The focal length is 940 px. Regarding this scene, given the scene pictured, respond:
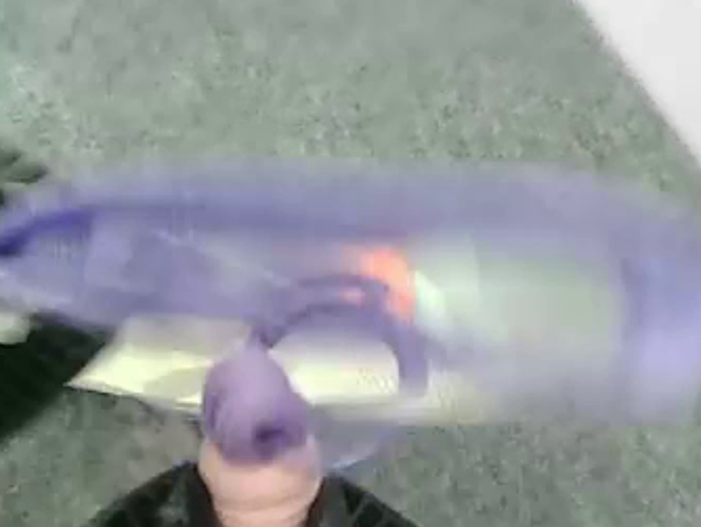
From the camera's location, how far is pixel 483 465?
36.9 cm

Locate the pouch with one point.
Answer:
(349,294)

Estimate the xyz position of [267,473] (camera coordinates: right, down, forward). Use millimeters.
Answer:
(-10, 25, 113)

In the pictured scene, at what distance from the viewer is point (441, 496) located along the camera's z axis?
0.358 m

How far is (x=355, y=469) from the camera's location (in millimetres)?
348

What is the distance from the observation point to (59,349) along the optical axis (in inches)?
5.73

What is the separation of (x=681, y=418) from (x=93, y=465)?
249 millimetres

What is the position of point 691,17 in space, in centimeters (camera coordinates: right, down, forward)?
(15.2, -10.9, 43.6)

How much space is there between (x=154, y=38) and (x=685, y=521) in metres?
0.293

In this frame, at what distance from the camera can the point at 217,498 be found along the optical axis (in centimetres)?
11.5

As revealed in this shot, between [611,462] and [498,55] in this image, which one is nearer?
[611,462]

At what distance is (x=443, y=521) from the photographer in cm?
35.5

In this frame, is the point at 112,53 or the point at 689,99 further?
the point at 689,99

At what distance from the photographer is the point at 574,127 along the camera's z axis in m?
0.443

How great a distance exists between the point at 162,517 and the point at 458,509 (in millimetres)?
263

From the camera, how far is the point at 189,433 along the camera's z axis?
329 millimetres

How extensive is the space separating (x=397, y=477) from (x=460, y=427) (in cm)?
3.5

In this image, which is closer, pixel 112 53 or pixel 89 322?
pixel 89 322
